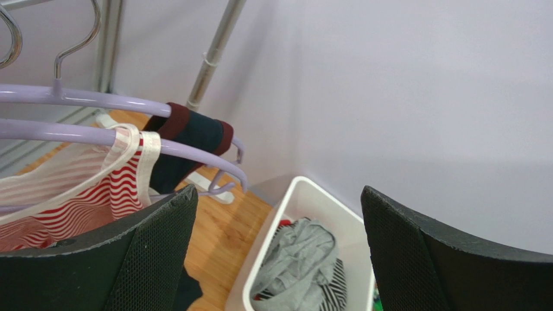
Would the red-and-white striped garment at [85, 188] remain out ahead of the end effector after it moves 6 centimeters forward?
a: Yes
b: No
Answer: b: No
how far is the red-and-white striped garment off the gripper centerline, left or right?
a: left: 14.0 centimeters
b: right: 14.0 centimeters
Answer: a: left: 14.0 centimeters
